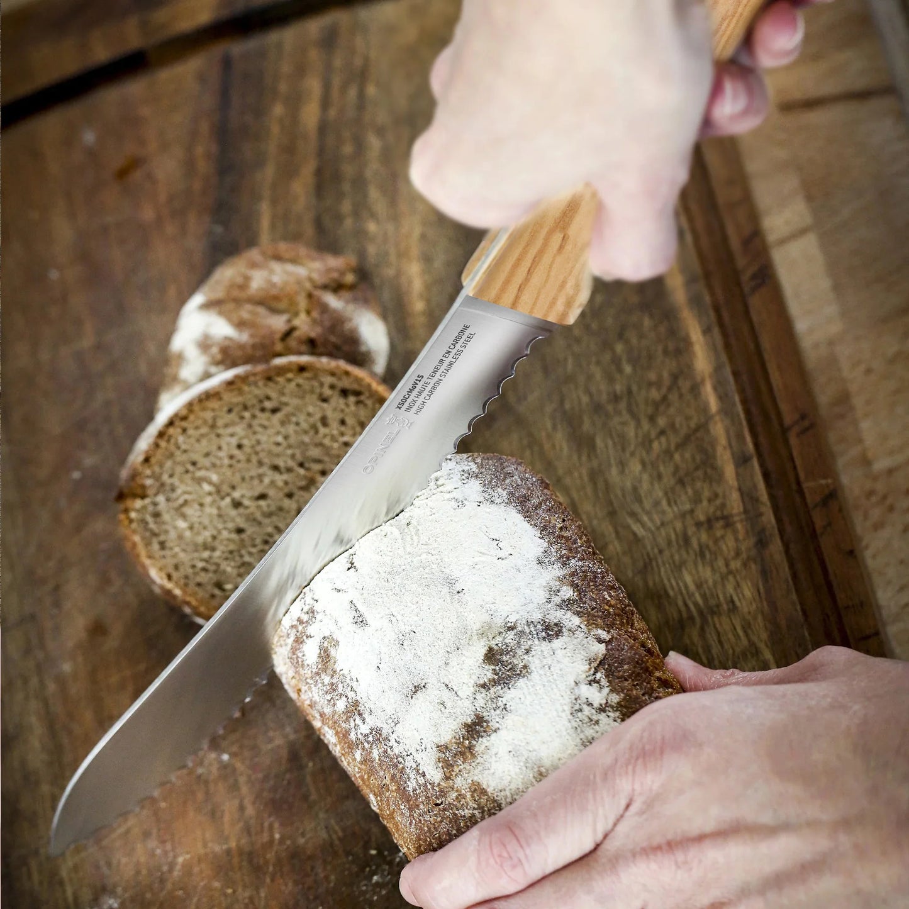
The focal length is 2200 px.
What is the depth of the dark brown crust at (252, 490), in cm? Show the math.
Edge pixels: (350, 364), (164, 597)
Physical span ≈ 8.4 cm
Apparent span = √((350 − 164)² + (597 − 364)²) = 298 px
Depth = focal length × physical span / apparent span = 2200 × 8.4 / 298 = 62.0 cm
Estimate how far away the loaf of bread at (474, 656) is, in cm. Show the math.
Edge pixels: (321, 738), (597, 551)
Physical span ≈ 8.6 cm
Apparent span = √((597 − 321)² + (738 − 551)²) = 333 px
Depth = focal length × physical span / apparent span = 2200 × 8.6 / 333 = 56.8 cm
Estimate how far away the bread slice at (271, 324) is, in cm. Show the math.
Edge pixels: (165, 364), (387, 329)
Physical span ≈ 6.5 cm
Apparent span = √((387 − 165)² + (364 − 329)²) = 225 px
Depth = focal length × physical span / apparent span = 2200 × 6.5 / 225 = 63.6 cm
